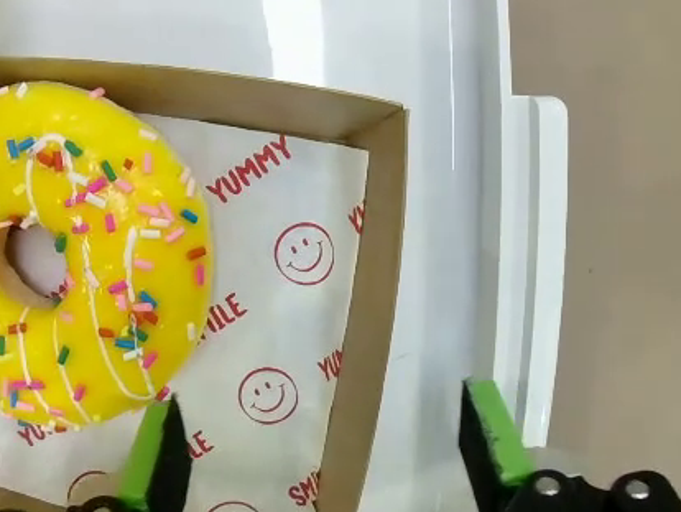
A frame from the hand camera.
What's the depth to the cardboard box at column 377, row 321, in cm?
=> 16.0
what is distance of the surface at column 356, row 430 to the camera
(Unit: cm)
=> 16.5
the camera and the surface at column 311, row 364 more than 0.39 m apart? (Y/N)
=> N.
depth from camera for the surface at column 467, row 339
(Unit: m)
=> 0.178
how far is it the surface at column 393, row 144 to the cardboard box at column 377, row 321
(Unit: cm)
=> 4.7
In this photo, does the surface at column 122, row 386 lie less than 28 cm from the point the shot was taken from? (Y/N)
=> Y.
